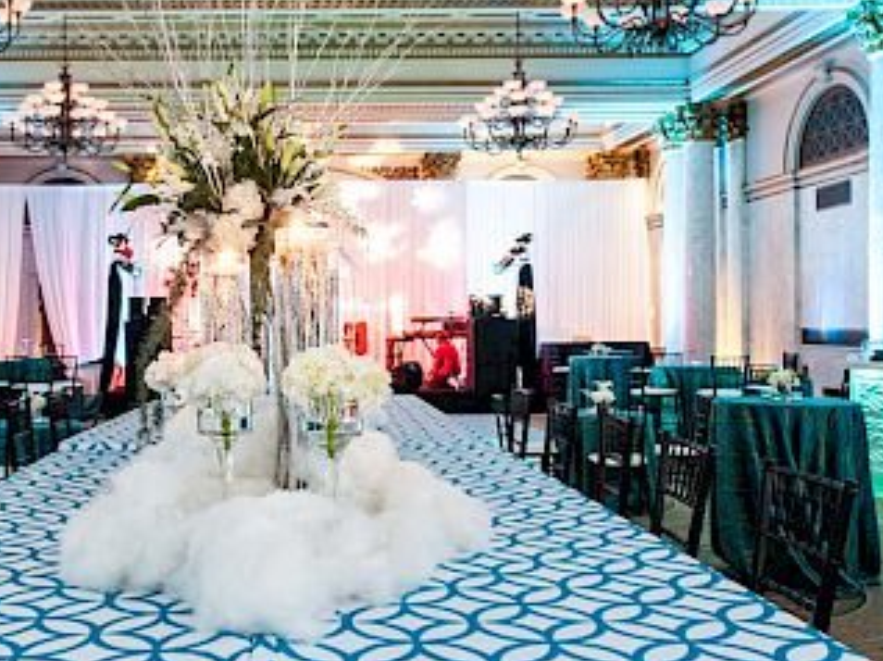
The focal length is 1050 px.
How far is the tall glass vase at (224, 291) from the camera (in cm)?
282.3
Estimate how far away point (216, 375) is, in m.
2.30
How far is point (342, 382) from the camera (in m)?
2.26
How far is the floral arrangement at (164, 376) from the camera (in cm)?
270.1
